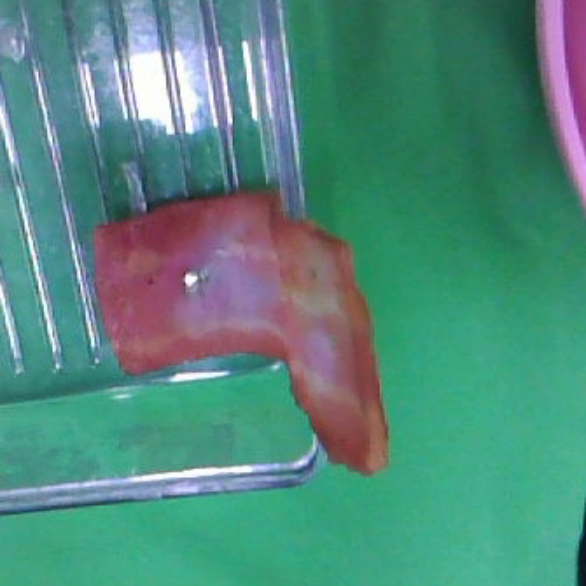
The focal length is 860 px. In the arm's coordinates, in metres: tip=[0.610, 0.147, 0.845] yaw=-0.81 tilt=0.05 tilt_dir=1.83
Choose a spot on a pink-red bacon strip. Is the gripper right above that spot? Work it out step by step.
Pink-red bacon strip: pixel (205, 277)
Spot straight below the gripper: (246, 284)
Error right in the picture ~ -0.011 m
Error up in the picture ~ 0.002 m
Picture right, in the arm's axes = (cos(yaw), sin(yaw)) = (cos(-0.81), sin(-0.81)) = (0.689, -0.724)
Picture up, in the arm's axes = (-sin(yaw), cos(yaw)) = (0.724, 0.689)
Move = error right * picture right + error up * picture up = -0.011 * (0.689, -0.724) + 0.002 * (0.724, 0.689) = (-0.006, 0.009) m
New position = tip + move = (0.610, 0.147) + (-0.006, 0.009) = (0.604, 0.156) m
Distance to move = sqrt((-0.006)**2 + 0.009**2) = 0.011 m
Lined up (within 0.02 m)? 0.011 < 0.02, so yes
